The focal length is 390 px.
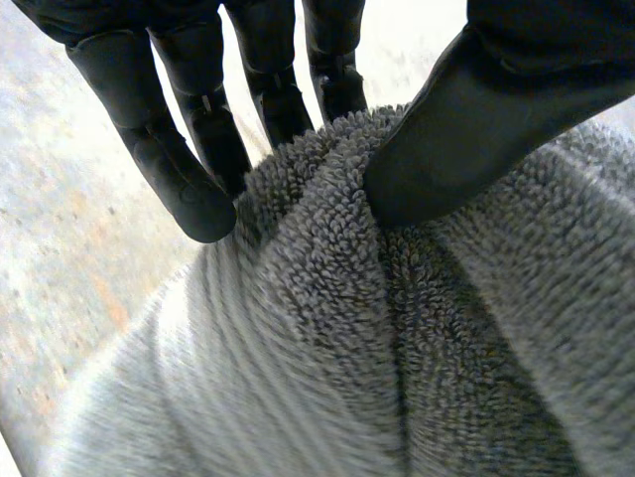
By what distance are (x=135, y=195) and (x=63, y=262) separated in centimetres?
15.7

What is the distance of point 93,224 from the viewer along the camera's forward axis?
0.64 m

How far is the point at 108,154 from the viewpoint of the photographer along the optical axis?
0.67 metres

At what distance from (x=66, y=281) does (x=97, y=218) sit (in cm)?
11.2

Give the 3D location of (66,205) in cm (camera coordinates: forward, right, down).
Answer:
(64.9, -42.3, -6.1)

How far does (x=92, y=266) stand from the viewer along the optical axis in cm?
62.5

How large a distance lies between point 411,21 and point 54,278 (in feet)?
2.44

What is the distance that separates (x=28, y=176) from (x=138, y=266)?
0.26 metres

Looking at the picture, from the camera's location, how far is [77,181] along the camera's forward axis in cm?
65.8

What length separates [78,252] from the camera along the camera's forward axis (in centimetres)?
63.1

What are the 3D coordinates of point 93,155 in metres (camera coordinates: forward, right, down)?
(0.667, -0.388, -0.149)

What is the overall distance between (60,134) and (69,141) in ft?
0.08

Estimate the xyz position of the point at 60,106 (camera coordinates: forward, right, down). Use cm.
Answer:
(68.9, -46.2, -24.1)

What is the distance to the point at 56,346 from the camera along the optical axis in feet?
1.97

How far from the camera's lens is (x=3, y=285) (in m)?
0.62

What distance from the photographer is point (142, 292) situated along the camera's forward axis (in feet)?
2.01

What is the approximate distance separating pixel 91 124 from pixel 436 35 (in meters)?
0.62

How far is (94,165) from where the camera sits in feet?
2.18
